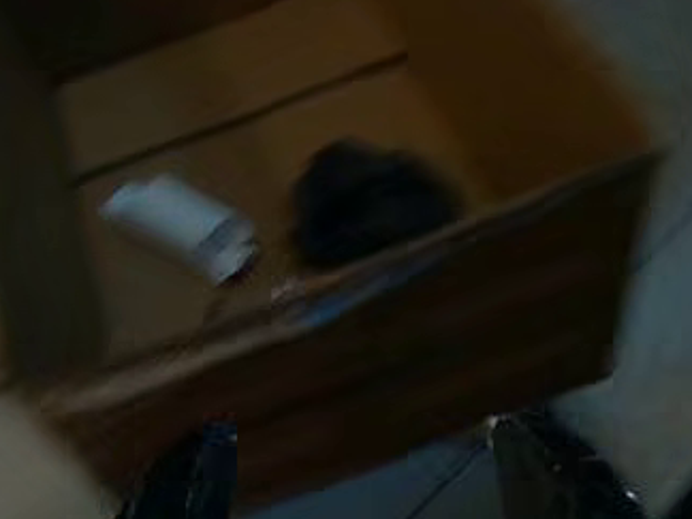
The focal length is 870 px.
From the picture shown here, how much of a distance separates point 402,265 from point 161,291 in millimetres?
281

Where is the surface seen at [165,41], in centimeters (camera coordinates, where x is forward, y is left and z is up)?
(75.8, 15.5, 18.6)

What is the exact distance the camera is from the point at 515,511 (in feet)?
0.34

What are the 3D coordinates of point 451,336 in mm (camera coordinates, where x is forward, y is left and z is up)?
(413, -49, -37)

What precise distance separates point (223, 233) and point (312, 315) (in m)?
0.25

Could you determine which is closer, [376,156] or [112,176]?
[376,156]

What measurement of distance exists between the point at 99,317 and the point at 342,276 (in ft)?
0.92

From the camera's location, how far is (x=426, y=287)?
375mm

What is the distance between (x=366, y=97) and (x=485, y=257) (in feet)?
1.09

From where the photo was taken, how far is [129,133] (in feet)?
2.28

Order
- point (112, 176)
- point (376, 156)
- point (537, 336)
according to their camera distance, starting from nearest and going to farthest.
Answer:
point (537, 336), point (376, 156), point (112, 176)

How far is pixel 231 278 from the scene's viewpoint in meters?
0.59

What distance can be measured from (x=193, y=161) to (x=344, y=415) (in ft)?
0.98

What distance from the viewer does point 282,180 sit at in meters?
0.64

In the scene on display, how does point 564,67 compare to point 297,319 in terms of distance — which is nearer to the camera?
point 297,319

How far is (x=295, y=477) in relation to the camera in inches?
18.41

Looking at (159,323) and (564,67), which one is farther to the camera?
(159,323)

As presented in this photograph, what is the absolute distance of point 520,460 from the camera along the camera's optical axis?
0.340 ft

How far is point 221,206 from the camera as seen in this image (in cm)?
63.6

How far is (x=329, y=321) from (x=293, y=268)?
0.23 m

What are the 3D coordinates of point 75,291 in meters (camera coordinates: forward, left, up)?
(0.539, 0.168, -0.020)

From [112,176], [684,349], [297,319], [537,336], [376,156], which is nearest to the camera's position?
[297,319]

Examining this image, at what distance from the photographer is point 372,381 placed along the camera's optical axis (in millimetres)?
419
